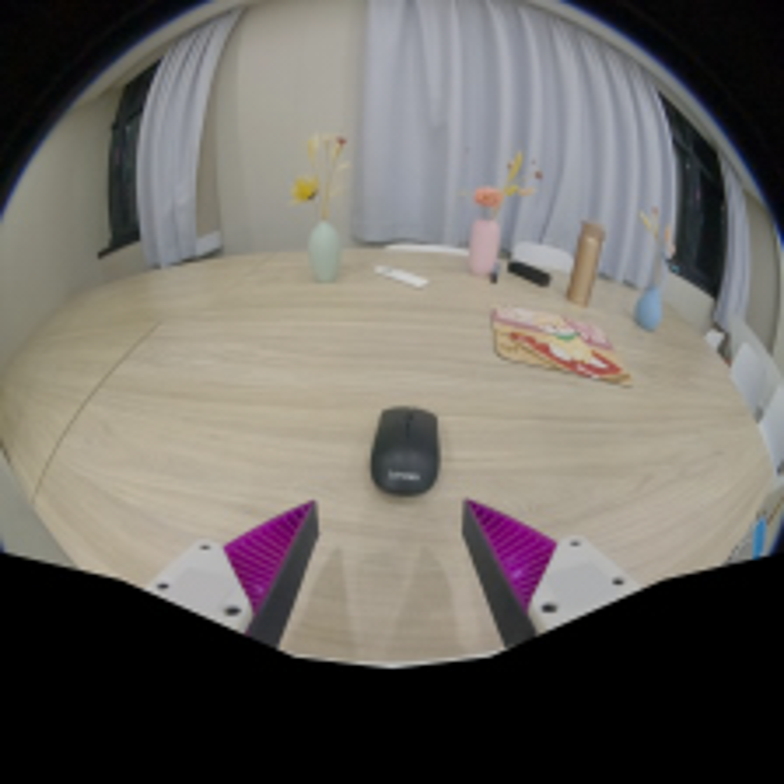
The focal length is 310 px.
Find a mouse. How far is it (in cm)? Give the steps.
Pixel: (404, 460)
Opposite edges: (372, 451), (439, 451)
Size in pixels = 439 - 372 = 67 px
Actual size ≈ 5.5 cm
Depth = focal length · actual size / size in pixels = 310 · 5.5 / 67 = 25.4 cm
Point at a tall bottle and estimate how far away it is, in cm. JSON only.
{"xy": [593, 239], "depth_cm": 52.4}
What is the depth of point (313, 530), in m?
0.14
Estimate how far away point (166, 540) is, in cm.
18.7
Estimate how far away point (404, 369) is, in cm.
39.4
